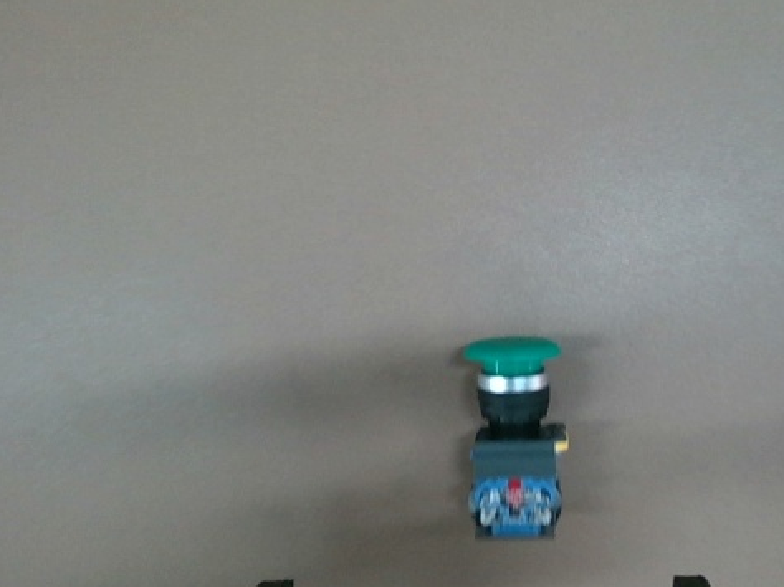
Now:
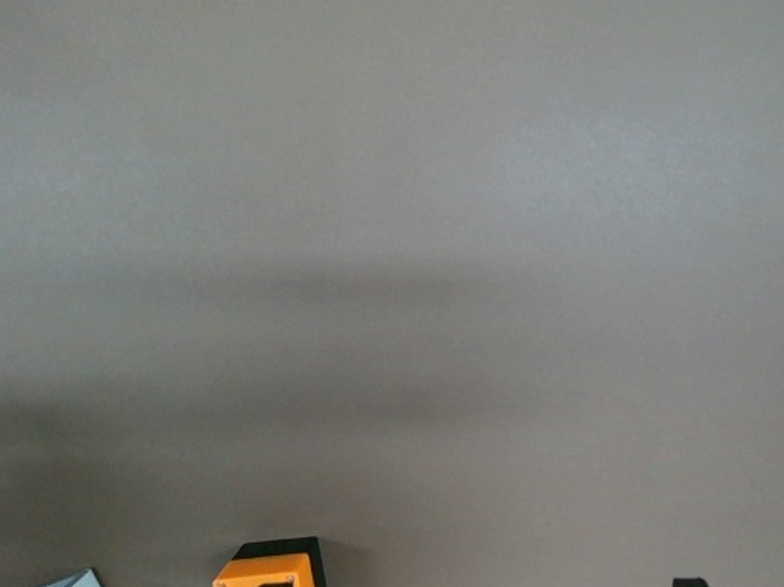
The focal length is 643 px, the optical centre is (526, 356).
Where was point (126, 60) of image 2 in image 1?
out of view
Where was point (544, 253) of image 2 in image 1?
[683, 366]
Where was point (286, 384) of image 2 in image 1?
out of view
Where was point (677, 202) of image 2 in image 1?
out of view
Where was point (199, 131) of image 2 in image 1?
[12, 269]
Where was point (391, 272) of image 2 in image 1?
[398, 455]
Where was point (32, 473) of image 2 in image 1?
out of view
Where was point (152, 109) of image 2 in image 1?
out of view
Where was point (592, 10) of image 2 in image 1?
out of view
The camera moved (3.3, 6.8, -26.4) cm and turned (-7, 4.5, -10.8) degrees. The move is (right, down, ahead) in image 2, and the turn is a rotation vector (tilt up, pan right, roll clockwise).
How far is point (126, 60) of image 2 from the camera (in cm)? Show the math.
In image 1: out of view, so can't triangulate
Estimated depth ≈ 50.5 cm
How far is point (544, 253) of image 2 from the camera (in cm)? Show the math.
In image 1: (683, 366)
Lens distortion: small
Without the rotation = (683, 366) rotated by (7, -4.5, 10.8) degrees = (634, 312)
Shift in x = 634 - 544 = 90 px
Pixels from centre = 634 - 526 = 108 px
Depth = (focal length · move right - pixels from centre · move ahead) / shift = (643 · 3.3 - 108 · (-26.4)) / 90 = (2121.9 - (-2851.2)) / 90 = 4973.1 / 90 = 55.3 cm
